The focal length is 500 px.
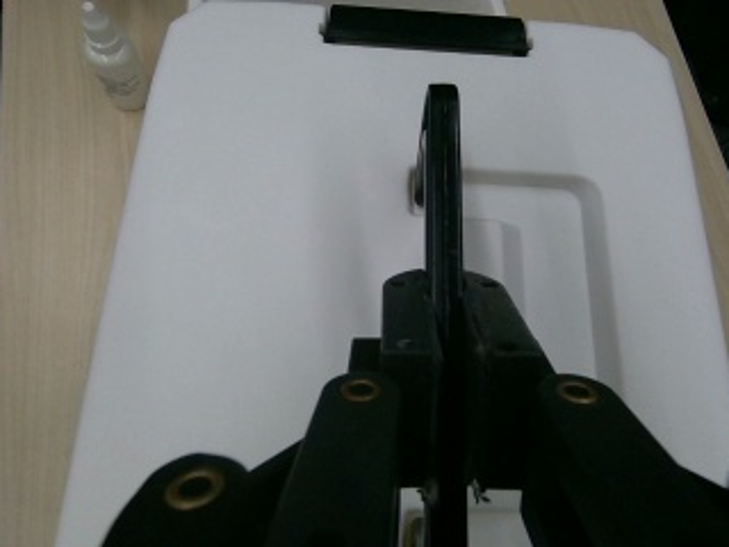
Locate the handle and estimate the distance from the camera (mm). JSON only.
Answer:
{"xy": [443, 172], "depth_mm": 101}

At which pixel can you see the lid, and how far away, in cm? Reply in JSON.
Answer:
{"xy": [251, 229], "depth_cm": 14.2}

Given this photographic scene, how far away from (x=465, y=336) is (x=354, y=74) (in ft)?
0.374

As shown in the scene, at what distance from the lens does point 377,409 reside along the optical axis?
67 millimetres

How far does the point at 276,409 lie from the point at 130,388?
0.033 metres

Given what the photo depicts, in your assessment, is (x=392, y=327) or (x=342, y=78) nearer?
(x=392, y=327)

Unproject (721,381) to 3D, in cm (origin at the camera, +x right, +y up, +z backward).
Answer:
(9.5, -2.9, -12.6)

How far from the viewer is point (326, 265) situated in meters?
0.138

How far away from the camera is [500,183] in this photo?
156 millimetres

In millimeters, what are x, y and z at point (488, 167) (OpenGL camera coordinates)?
(39, 33, -154)

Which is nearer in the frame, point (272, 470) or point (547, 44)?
point (272, 470)

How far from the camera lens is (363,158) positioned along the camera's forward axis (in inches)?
6.11

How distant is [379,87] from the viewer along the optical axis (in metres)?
0.164

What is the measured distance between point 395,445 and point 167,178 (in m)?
0.116

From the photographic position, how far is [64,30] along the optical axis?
392 mm

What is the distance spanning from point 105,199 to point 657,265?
34.9 centimetres

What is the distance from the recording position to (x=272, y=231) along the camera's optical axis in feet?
0.466

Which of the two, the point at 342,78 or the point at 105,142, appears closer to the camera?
the point at 342,78

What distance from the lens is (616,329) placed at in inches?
5.21
